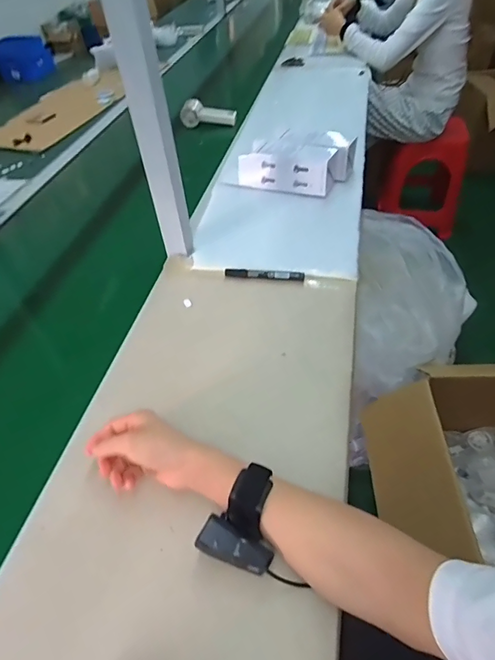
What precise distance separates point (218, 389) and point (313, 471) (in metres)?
0.216

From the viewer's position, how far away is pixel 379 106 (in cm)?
157.2

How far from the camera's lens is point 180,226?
0.677 meters

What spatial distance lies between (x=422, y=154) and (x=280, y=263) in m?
1.303

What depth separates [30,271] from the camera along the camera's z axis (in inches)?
35.79

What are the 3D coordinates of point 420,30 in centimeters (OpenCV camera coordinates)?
(58.1, -100.6, 134.1)

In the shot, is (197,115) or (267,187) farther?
(197,115)

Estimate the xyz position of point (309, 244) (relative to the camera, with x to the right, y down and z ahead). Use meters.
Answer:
(0.120, -0.164, 0.766)

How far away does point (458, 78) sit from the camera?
1.404 m

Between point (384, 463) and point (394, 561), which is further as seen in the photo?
point (384, 463)

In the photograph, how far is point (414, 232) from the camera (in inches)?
41.70

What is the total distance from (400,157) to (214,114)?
3.180 feet

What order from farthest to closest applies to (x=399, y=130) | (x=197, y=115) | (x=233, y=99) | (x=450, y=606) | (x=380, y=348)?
(x=233, y=99), (x=399, y=130), (x=197, y=115), (x=380, y=348), (x=450, y=606)

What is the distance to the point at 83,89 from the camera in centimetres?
134.4

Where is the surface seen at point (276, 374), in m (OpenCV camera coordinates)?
(0.052, 0.078, 0.705)

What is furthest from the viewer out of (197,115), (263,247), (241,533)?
(197,115)

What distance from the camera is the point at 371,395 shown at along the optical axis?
988 mm

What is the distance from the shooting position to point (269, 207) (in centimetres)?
81.8

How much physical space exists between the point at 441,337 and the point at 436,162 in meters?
1.024

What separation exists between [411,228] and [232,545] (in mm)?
952

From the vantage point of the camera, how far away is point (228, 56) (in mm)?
2160

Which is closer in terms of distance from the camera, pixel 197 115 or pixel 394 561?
pixel 394 561

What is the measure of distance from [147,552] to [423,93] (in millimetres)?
1784
